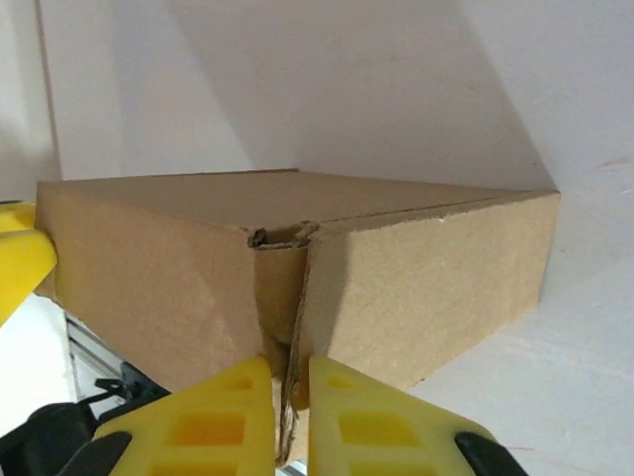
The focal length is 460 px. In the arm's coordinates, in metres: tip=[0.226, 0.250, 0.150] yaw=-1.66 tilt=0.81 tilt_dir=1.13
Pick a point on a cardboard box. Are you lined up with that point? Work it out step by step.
Cardboard box: at (201, 272)
Spot straight below the gripper: (366, 342)
Offset right in the image ≈ -0.024 m
Offset up in the image ≈ 0.020 m
Image right, in the arm's axes = (cos(yaw), sin(yaw)) = (cos(-1.66), sin(-1.66)) = (-0.089, -0.996)
Image up, in the arm's axes = (-sin(yaw), cos(yaw)) = (0.996, -0.089)
Move = offset right × image right + offset up × image up = -0.024 × (-0.089, -0.996) + 0.020 × (0.996, -0.089) = (0.022, 0.022) m
New position = tip + move = (0.226, 0.250) + (0.022, 0.022) = (0.248, 0.272) m
Length of the move = √(0.022² + 0.022²) = 0.031 m
Lined up (within 0.02 m)? 0.031 ≥ 0.02, so no
